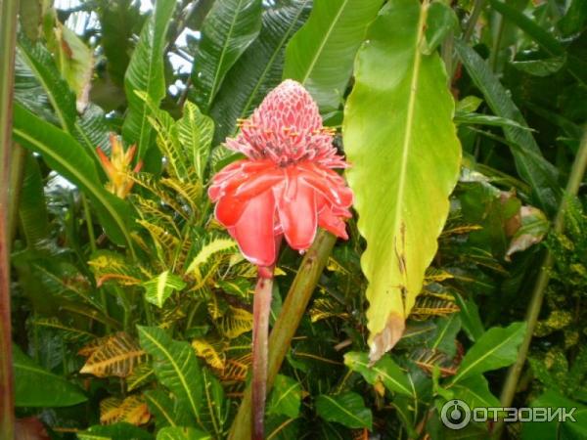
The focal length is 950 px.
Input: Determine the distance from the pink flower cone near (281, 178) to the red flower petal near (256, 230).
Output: 5.6cm.
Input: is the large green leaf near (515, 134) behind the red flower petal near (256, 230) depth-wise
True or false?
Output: True.
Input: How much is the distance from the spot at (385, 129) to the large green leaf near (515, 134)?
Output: 42.2cm.
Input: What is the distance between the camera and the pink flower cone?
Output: 87.9cm.
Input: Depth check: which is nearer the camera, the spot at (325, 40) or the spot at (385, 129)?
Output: The spot at (385, 129).
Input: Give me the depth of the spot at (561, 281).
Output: 127.3cm.
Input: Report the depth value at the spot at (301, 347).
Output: 117.6cm.
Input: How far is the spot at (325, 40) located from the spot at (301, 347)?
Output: 39.4cm.
